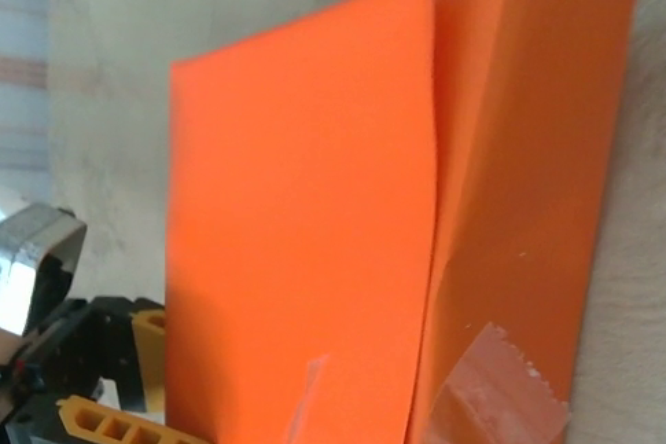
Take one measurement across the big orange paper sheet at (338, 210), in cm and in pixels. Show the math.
True size ≈ 14.9 cm
Opposite edges: (172, 184), (591, 250)
Size in pixels = √((591 − 172)² + (250 − 184)²) = 424 px
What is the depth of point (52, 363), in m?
0.238
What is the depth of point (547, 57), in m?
0.113
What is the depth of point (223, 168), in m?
0.185
